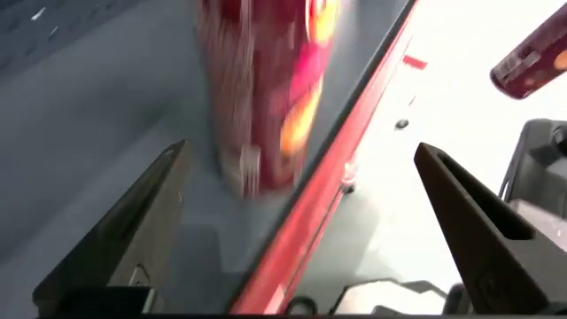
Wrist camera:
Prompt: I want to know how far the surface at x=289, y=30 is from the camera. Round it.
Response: 11 centimetres

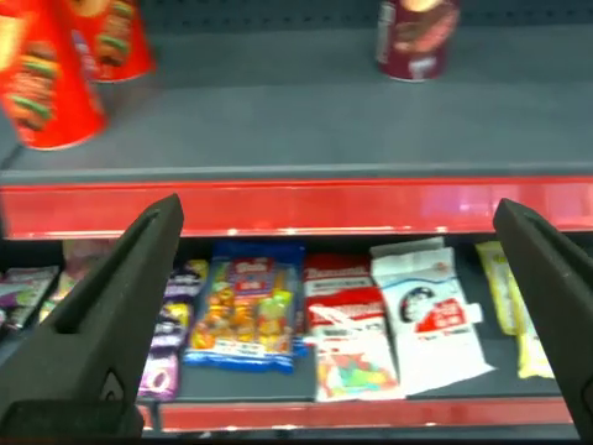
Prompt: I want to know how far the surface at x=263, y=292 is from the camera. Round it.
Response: 67 centimetres

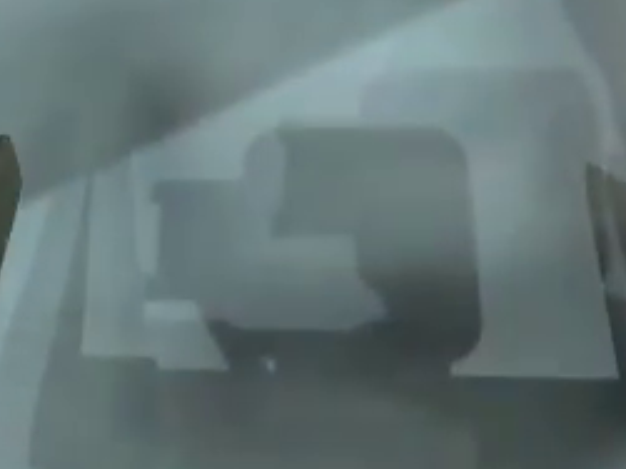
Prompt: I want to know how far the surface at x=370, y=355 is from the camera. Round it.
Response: 15 centimetres

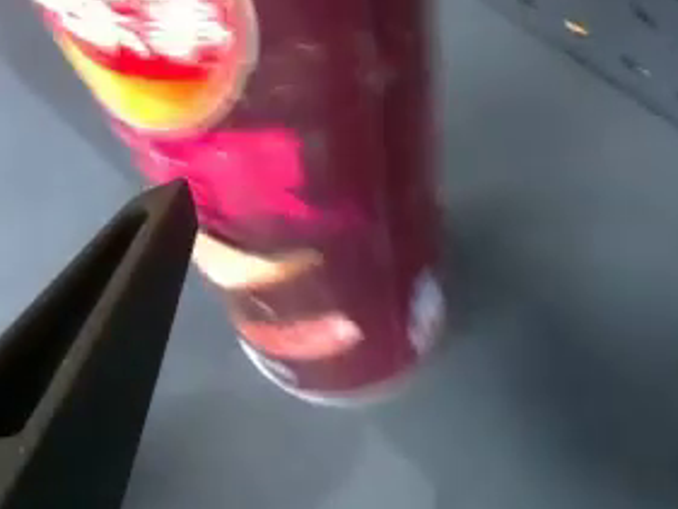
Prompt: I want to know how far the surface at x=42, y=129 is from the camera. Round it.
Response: 31 centimetres

